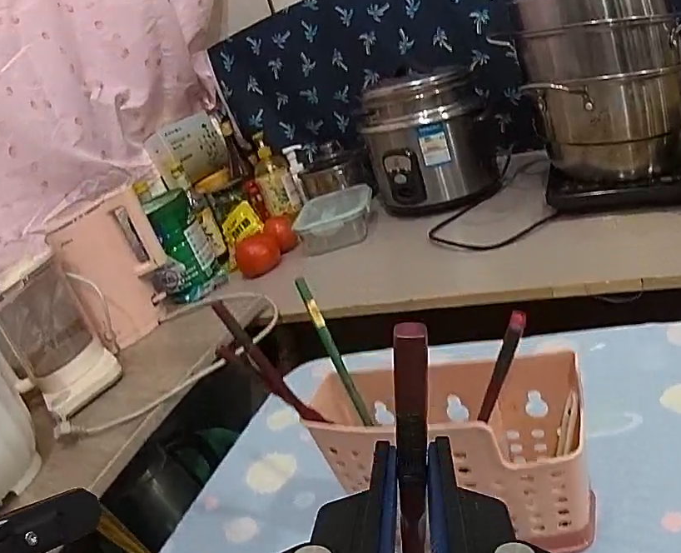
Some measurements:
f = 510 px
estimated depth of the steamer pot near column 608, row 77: 63.6 centimetres
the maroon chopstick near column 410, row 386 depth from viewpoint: 10.2 centimetres
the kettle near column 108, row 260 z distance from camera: 81.6 centimetres
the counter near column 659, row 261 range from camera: 56.6 centimetres
